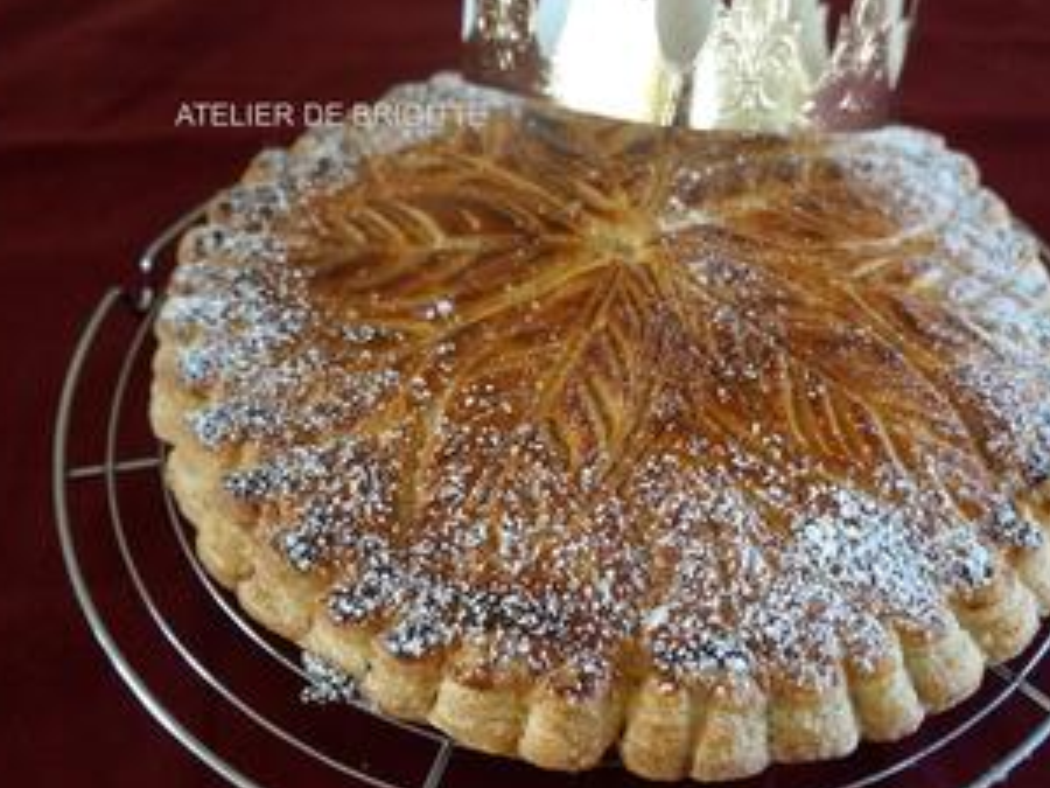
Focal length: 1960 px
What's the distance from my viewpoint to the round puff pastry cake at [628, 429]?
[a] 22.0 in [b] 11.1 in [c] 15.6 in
a
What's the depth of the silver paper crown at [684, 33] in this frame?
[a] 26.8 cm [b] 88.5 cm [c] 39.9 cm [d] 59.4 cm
d
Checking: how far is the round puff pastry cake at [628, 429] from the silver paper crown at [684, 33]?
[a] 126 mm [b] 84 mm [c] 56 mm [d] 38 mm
a
